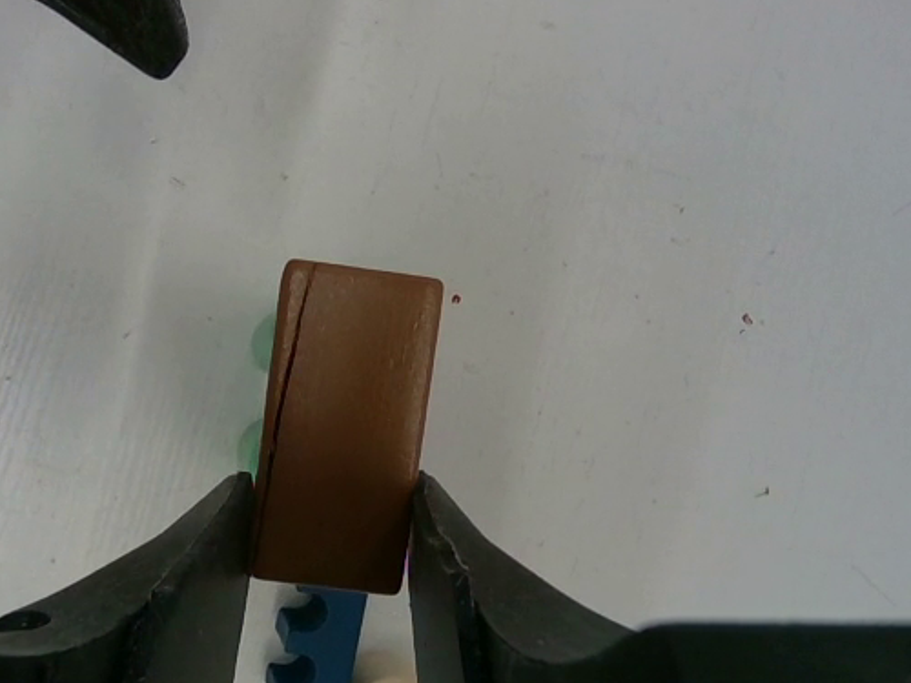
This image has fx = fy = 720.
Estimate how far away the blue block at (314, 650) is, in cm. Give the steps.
Physical size: about 2.9 cm
Opposite edges: (285, 646), (354, 657)
Size in the image = sqrt((354 - 285)^2 + (657 - 646)^2) = 70 px
Distance from the camera = focal length * physical size / size in the image = 720 * 2.9 / 70 = 29.8 cm
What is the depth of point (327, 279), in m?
0.13
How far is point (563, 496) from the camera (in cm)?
34.6
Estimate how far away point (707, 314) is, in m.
0.36
